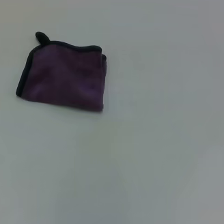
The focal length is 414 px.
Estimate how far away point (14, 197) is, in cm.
51.4
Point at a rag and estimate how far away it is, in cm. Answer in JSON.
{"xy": [63, 78], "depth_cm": 59.1}
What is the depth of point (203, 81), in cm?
62.8
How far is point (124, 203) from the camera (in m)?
0.518
